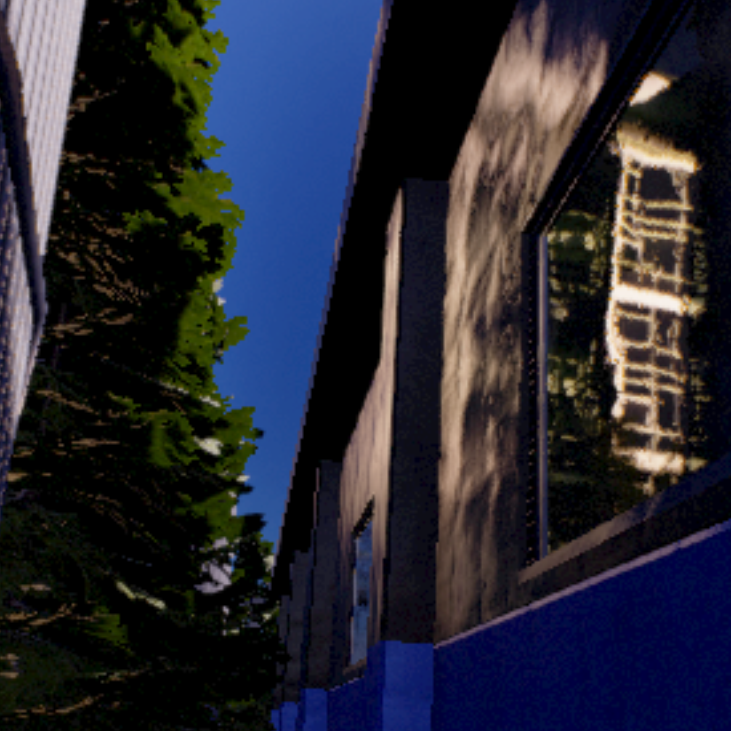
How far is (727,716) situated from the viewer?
9.87 feet

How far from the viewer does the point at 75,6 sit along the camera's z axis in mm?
4056

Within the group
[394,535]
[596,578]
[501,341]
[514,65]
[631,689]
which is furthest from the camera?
[394,535]

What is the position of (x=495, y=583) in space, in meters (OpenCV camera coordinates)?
(0.92, 1.59, 6.03)

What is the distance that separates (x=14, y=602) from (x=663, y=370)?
8.31 m

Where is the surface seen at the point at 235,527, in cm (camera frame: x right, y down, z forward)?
(-240, 301, 1505)

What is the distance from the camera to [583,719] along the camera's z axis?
420 centimetres

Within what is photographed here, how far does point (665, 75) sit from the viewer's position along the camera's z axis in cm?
481

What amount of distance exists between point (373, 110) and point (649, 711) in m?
6.65

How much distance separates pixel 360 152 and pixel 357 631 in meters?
8.18

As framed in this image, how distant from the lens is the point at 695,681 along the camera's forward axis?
325 centimetres

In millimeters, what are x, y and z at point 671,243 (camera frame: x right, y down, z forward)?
(1443, -533, 4418)

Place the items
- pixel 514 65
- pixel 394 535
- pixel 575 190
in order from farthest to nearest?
pixel 394 535 > pixel 514 65 > pixel 575 190

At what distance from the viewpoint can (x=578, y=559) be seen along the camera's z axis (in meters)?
4.60

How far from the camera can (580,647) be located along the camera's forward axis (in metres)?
4.38

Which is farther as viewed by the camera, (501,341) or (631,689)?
(501,341)

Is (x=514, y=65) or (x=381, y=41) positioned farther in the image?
(x=381, y=41)

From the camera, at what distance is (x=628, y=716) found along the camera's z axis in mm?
3732

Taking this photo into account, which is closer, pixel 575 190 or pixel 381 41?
pixel 575 190

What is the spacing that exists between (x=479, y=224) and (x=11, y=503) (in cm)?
607

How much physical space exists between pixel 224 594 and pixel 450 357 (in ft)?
23.9

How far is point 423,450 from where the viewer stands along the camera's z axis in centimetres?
851

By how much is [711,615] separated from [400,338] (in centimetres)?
594
